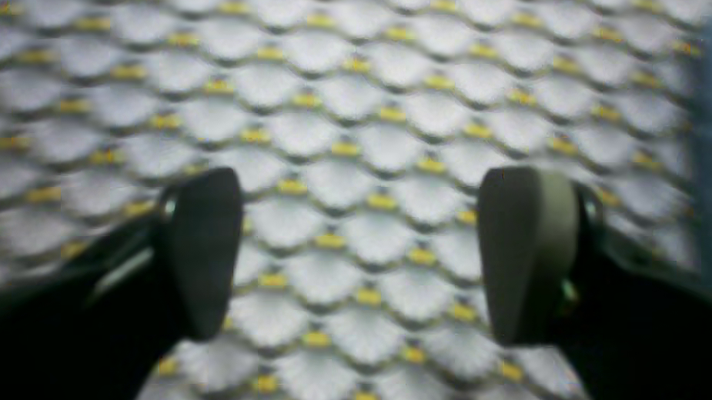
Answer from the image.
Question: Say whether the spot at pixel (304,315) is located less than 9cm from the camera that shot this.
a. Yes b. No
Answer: b

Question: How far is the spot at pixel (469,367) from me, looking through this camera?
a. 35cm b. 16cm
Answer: b

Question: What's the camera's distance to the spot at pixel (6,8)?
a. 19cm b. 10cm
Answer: a

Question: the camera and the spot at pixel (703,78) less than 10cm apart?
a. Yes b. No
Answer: b

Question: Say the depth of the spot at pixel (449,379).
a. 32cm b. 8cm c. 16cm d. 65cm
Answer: c

